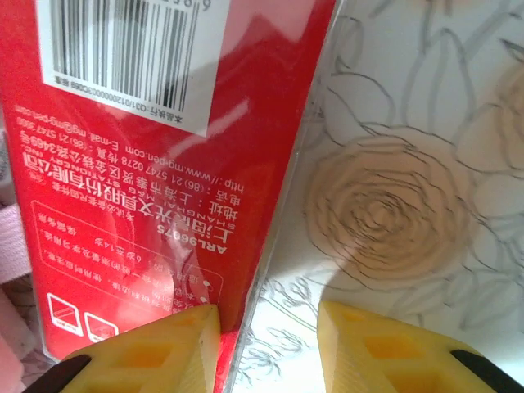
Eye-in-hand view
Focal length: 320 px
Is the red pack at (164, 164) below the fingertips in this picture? no
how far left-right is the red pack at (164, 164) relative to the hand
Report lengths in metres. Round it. 0.03 metres to the left
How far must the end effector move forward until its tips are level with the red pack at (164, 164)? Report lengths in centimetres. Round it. 1 centimetre
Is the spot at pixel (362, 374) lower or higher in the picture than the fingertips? lower
